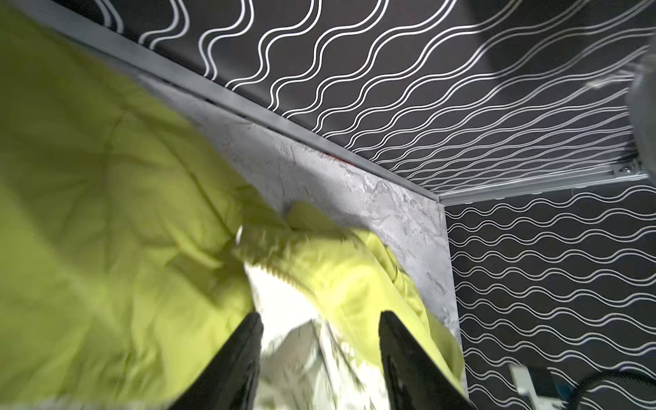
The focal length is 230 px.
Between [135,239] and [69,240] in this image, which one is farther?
[135,239]

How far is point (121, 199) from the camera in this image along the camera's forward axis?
0.147 meters

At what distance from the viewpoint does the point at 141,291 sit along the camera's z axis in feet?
0.441

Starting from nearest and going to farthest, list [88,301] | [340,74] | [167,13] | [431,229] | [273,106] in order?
1. [88,301]
2. [167,13]
3. [340,74]
4. [273,106]
5. [431,229]

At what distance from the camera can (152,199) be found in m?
0.161

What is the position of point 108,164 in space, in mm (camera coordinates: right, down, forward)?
(-142, -19, 152)

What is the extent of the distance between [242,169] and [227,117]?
0.053 m

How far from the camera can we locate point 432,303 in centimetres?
52.5

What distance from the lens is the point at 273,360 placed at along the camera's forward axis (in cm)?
21.4

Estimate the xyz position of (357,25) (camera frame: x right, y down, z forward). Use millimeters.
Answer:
(33, -150, 216)

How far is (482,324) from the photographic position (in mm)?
639

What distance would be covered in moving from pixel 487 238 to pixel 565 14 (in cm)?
59.5

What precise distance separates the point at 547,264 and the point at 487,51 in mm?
587

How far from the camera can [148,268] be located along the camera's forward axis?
14.2 centimetres

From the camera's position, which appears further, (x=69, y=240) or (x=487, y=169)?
(x=487, y=169)

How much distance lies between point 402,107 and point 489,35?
116mm

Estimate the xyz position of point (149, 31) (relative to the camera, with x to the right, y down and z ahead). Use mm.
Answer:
(-160, -141, 211)

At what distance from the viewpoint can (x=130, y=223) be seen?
5.71 inches

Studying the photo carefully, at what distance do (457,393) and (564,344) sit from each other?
74.2 cm

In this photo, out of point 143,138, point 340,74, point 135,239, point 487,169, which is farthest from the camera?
point 487,169

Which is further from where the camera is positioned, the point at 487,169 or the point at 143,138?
the point at 487,169

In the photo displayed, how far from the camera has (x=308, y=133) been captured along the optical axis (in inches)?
13.42

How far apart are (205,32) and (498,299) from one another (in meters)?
0.827
